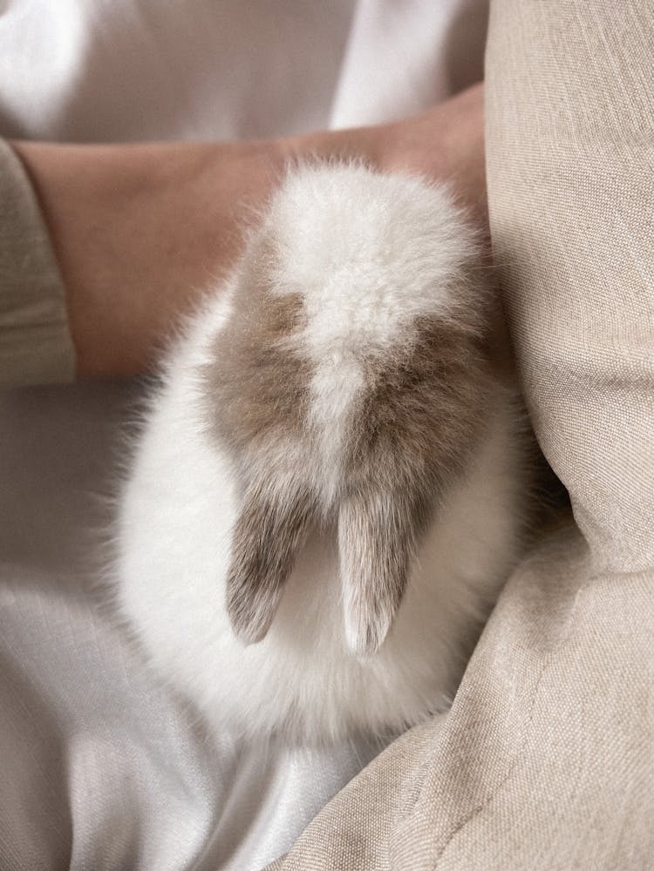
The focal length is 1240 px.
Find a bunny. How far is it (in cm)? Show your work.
Position in the image: (329, 468)
Edges: (276, 733), (385, 176)
Apparent span = sqrt((385 - 276)**2 + (733 - 176)**2) = 568 px
Physical span ~ 14.5 cm
Distance from the camera = focal length * physical span / apparent span = 1240 * 14.5 / 568 = 31.7 cm
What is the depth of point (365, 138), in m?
0.42
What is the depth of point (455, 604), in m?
0.35
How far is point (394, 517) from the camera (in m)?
0.30
